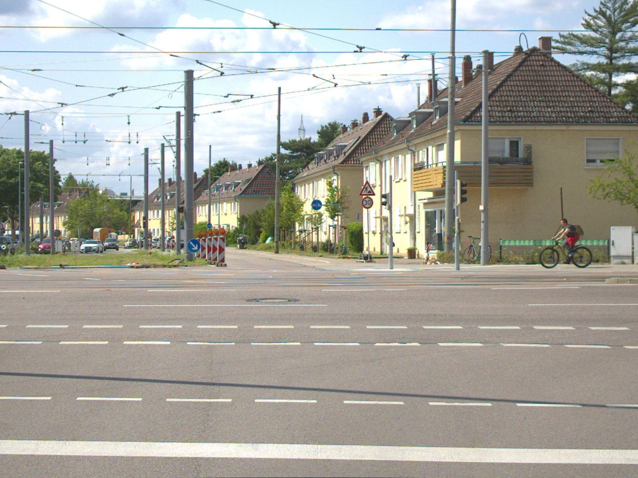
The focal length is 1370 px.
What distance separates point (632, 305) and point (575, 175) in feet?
144

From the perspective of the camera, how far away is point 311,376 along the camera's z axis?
12634mm

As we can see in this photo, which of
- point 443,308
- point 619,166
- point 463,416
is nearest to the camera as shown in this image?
point 463,416

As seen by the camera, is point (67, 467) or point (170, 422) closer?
point (67, 467)

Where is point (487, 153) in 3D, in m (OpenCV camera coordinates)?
(7.75, -3.90, 63.01)

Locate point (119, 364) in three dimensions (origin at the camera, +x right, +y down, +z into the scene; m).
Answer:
(-1.95, 1.22, 13.33)

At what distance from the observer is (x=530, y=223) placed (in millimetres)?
63334

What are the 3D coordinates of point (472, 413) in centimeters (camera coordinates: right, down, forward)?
(120, 136, 1074)

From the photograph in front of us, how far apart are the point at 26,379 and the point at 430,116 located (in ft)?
219

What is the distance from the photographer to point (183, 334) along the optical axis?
16210 millimetres

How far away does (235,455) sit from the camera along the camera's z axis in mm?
8692

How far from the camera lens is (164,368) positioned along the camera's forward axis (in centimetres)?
1305

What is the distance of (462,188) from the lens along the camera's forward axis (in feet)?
190

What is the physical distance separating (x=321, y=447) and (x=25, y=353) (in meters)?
5.84

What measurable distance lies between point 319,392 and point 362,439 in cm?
233

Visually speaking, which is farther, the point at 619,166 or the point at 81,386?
the point at 619,166

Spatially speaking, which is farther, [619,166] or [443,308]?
[619,166]

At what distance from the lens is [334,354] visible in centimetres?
1435

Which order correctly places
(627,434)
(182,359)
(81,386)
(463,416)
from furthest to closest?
(182,359)
(81,386)
(463,416)
(627,434)

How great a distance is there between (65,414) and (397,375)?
375cm

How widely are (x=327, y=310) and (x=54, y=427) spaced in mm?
9915

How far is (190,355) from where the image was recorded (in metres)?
14.1

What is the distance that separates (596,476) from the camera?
8318 millimetres
